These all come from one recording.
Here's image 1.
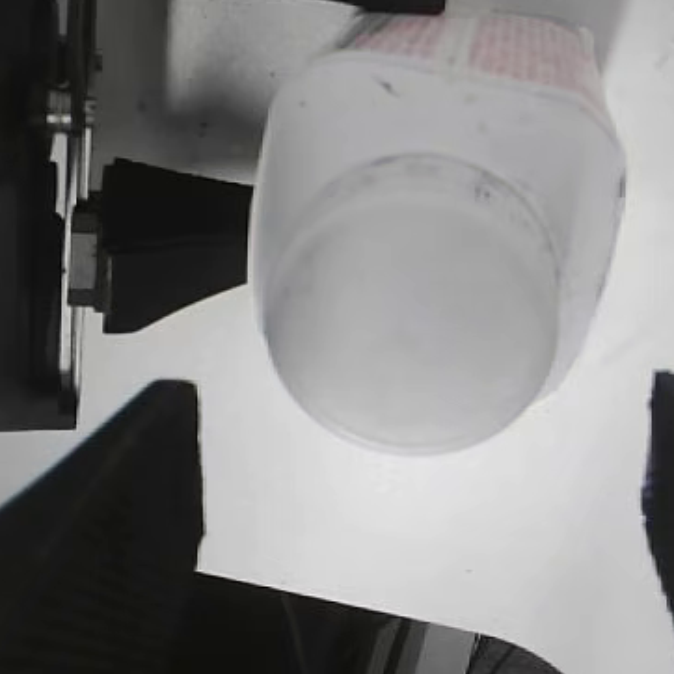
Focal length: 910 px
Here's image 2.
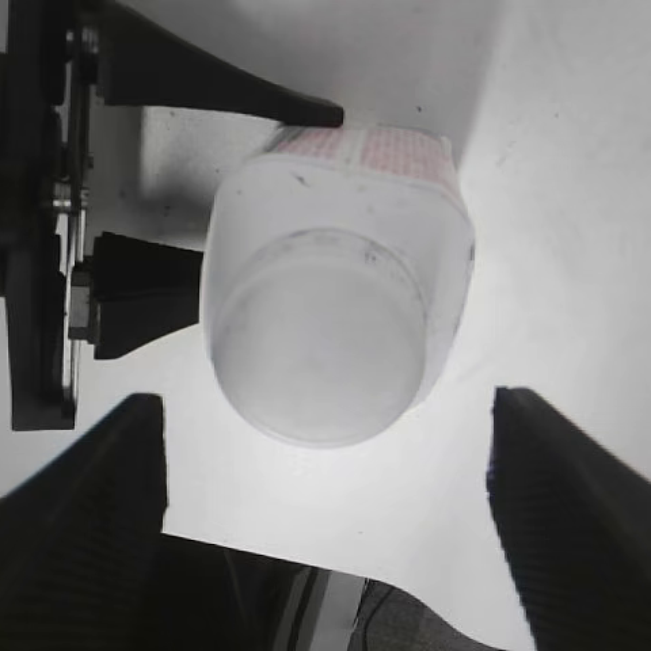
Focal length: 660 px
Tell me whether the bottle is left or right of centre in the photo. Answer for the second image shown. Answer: right
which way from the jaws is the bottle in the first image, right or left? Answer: right
